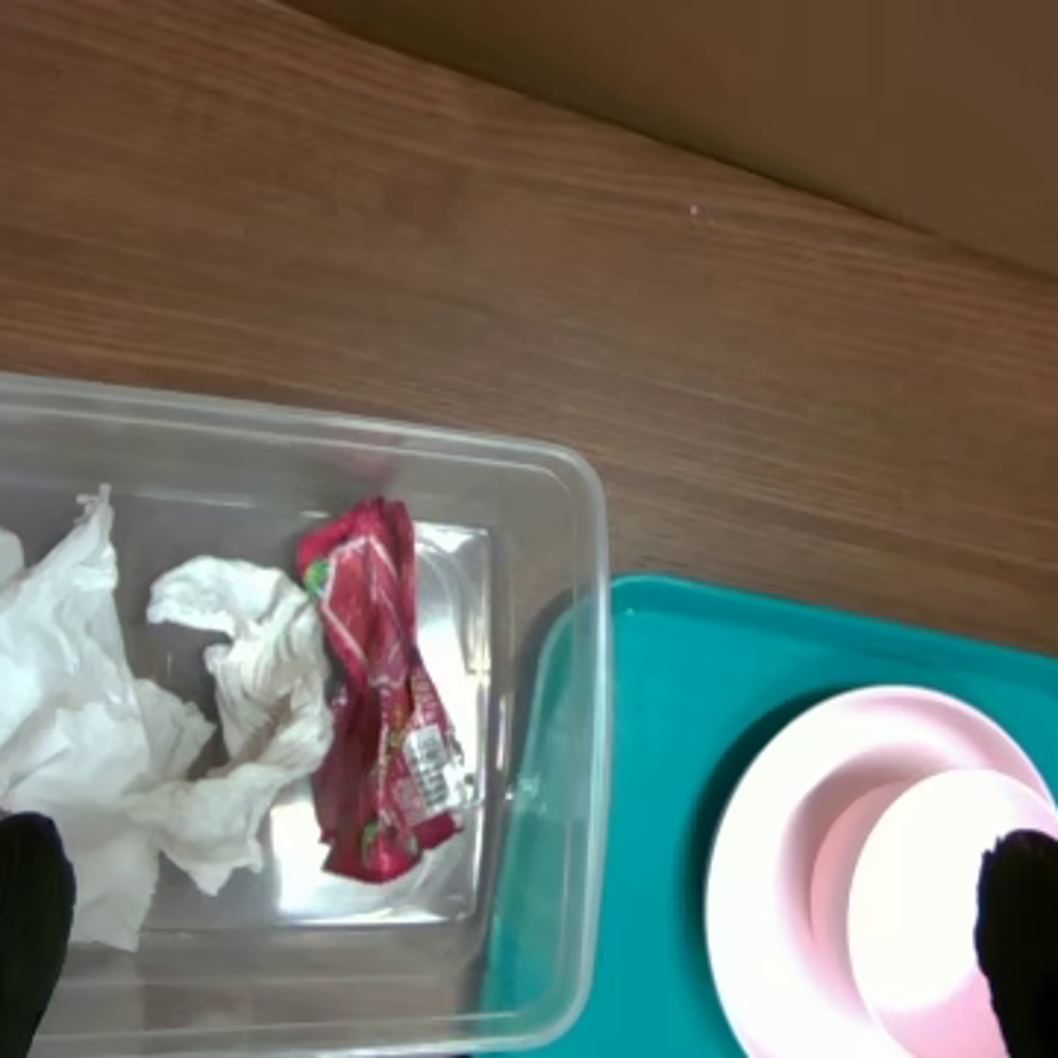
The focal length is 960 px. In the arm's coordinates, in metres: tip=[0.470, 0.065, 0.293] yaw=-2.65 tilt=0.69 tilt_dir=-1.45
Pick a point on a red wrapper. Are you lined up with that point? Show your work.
Red wrapper: pixel (386, 789)
Where the gripper would land if lowered straight down: (322, 747)
Error right in the image: about 0.024 m
Error up in the image: about -0.015 m
Image right, in the arm's axes = (cos(yaw), sin(yaw)) = (cos(-2.65), sin(-2.65)) = (-0.882, -0.472)
Image up, in the arm's axes = (-sin(yaw), cos(yaw)) = (0.472, -0.882)
Move = error right * image right + error up * image up = 0.024 * (-0.882, -0.472) + (-0.015) * (0.472, -0.882) = (-0.028, 0.002) m
New position = tip + move = (0.470, 0.065) + (-0.028, 0.002) = (0.442, 0.067) m
Length of the move = sqrt((-0.028)^2 + 0.002^2) = 0.028 m
Lined up (within 0.02 m)? 0.028 >= 0.02, so no
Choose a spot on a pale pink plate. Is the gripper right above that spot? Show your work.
Pale pink plate: pixel (883, 736)
Where the gripper would land if lowered straight down: (322, 747)
Error right in the image: about 0.250 m
Error up in the image: about 0.002 m
Image right, in the arm's axes = (cos(yaw), sin(yaw)) = (cos(-2.65), sin(-2.65)) = (-0.882, -0.472)
Image up, in the arm's axes = (-sin(yaw), cos(yaw)) = (0.472, -0.882)
Move = error right * image right + error up * image up = 0.250 * (-0.882, -0.472) + 0.002 * (0.472, -0.882) = (-0.220, -0.120) m
New position = tip + move = (0.470, 0.065) + (-0.220, -0.120) = (0.250, -0.055) m
Length of the move = sqrt((-0.220)^2 + (-0.120)^2) = 0.251 m
Lined up (within 0.02 m)? 0.251 >= 0.02, so no
